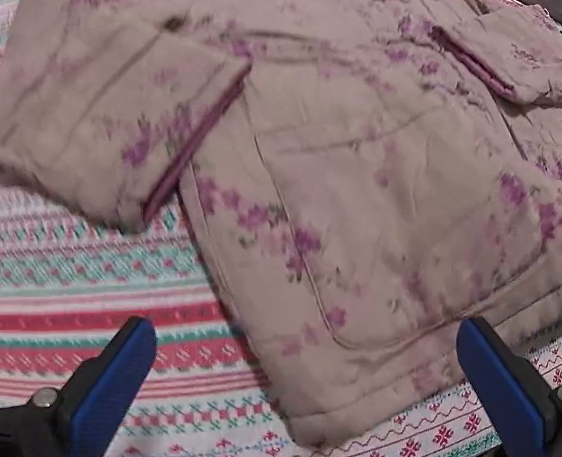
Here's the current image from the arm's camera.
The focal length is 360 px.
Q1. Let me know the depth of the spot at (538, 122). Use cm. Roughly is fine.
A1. Approximately 36 cm.

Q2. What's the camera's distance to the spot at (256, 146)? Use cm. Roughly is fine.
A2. About 25 cm.

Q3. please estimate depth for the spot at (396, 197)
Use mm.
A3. Close to 251 mm.

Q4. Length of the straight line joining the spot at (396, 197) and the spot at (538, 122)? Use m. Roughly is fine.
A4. I get 0.29 m.

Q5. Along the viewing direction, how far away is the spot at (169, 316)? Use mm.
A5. The camera is 219 mm from the spot at (169, 316).

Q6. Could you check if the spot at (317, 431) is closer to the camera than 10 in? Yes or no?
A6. Yes.

